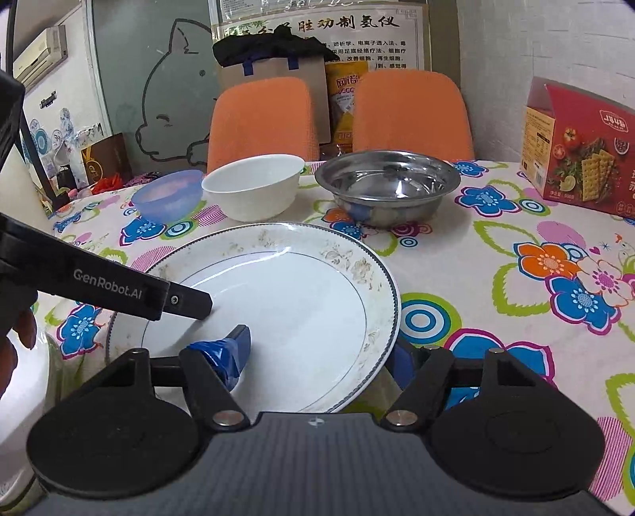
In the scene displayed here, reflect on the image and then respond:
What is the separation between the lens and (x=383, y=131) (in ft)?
2.621

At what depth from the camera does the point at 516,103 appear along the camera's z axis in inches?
25.04

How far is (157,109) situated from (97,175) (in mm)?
514

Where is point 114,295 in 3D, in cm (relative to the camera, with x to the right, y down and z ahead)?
(-8.0, 1.4, 9.6)

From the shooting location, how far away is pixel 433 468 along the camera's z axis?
0.131 feet

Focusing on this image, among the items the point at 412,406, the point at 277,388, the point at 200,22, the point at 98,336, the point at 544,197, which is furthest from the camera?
the point at 200,22

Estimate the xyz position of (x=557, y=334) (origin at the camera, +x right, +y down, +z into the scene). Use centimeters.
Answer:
(16.3, 5.1, 14.9)

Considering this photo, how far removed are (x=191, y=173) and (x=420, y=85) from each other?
736 millimetres

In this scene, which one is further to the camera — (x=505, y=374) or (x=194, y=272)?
(x=194, y=272)

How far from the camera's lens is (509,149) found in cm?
74.4

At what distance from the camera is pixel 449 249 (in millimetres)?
240

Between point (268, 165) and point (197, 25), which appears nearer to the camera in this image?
point (268, 165)

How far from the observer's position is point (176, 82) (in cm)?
120.2

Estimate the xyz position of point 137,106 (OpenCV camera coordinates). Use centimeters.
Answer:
(-101.5, -86.0, 127.7)

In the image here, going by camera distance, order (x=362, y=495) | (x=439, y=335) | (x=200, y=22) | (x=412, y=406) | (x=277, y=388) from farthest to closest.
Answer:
1. (x=200, y=22)
2. (x=439, y=335)
3. (x=277, y=388)
4. (x=412, y=406)
5. (x=362, y=495)

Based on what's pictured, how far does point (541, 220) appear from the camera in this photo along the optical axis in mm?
262

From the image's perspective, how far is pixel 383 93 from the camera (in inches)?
30.18

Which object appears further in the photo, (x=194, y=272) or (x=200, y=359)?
(x=194, y=272)

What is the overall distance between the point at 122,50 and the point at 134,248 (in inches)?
64.26

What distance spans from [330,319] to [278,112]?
0.796m

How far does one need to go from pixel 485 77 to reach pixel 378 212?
992mm

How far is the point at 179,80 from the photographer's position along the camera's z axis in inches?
47.16

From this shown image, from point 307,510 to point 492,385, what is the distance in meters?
0.057
